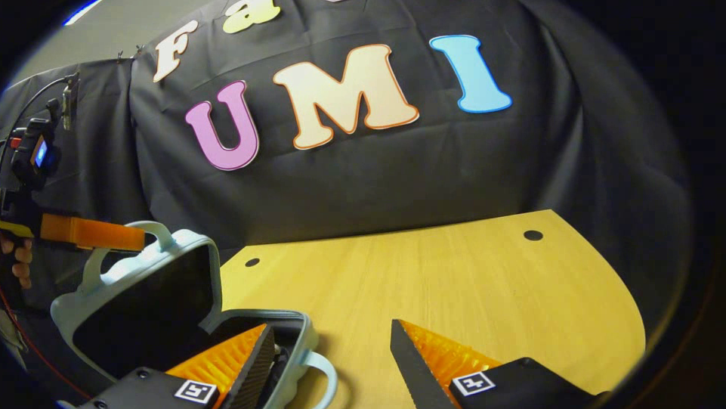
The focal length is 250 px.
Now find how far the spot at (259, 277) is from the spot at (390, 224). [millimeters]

454 millimeters

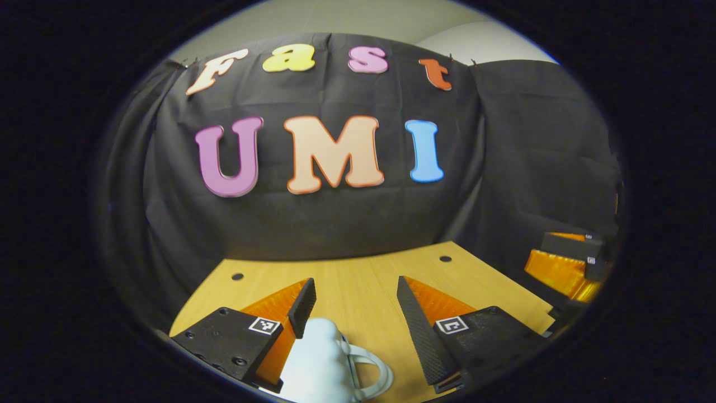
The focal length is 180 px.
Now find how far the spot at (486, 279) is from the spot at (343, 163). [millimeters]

703 millimeters

